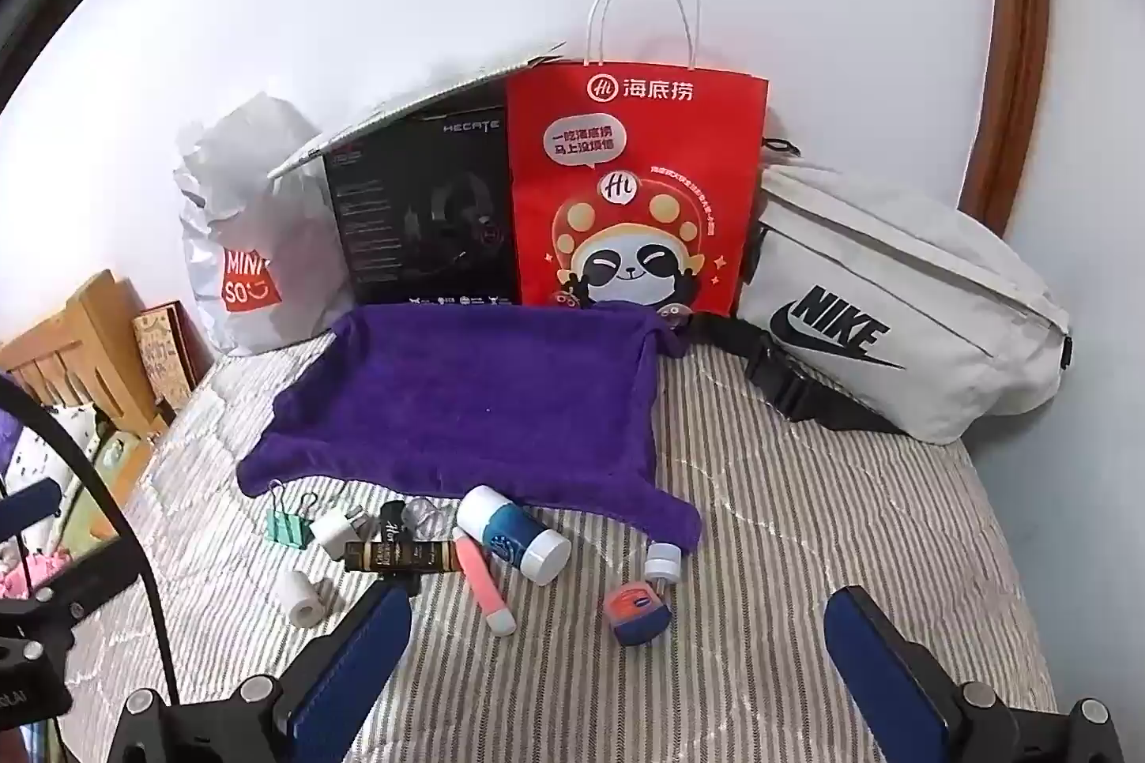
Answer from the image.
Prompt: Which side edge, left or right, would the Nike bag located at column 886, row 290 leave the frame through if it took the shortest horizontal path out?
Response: Right.

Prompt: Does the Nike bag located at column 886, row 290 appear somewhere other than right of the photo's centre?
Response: No.

